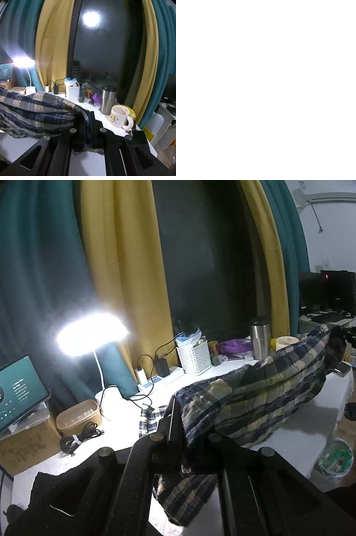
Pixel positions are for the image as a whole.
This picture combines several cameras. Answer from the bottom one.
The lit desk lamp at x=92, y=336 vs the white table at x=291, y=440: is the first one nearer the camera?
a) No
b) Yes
a
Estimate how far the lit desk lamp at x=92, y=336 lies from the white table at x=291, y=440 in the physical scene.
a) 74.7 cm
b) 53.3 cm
b
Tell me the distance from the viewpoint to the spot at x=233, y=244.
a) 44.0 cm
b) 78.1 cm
b
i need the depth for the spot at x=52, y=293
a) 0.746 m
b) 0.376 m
b
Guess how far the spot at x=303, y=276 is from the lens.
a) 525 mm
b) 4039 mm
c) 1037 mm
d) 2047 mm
c
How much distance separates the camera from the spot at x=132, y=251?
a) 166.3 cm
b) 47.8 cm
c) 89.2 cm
b
